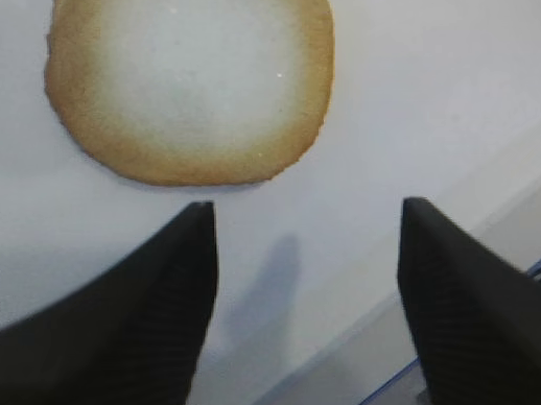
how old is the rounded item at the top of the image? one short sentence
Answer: I can't tell its age from the photo.
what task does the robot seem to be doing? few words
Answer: Possibly reaching for the pale, brown-edged item
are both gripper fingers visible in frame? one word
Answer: Yes
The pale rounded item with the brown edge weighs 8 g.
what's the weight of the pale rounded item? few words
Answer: 8 g
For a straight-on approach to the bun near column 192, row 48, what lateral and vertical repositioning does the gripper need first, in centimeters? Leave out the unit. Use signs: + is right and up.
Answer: [-3.7, 3.5]
